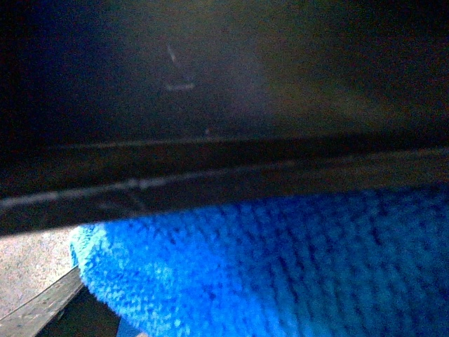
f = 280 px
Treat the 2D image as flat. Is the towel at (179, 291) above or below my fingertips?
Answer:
below
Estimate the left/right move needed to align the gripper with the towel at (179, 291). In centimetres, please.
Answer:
left by 1.8 cm
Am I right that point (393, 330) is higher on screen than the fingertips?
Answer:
no
